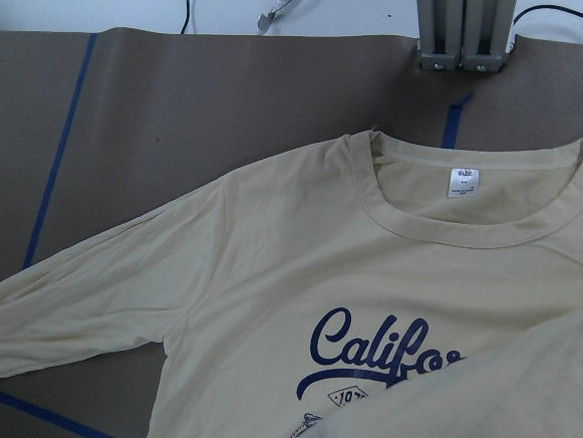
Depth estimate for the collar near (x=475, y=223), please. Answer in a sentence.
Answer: The distance from the camera to the collar near (x=475, y=223) is 0.357 m.
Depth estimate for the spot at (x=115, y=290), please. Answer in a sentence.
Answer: The distance from the camera to the spot at (x=115, y=290) is 0.446 m.
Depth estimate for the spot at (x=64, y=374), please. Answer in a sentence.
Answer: The distance from the camera to the spot at (x=64, y=374) is 0.445 m.
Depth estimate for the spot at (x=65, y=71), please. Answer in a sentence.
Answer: The distance from the camera to the spot at (x=65, y=71) is 0.526 m.
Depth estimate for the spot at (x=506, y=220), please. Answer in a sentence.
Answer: The distance from the camera to the spot at (x=506, y=220) is 0.351 m.
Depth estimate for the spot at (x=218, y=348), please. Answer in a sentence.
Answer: The distance from the camera to the spot at (x=218, y=348) is 0.399 m.
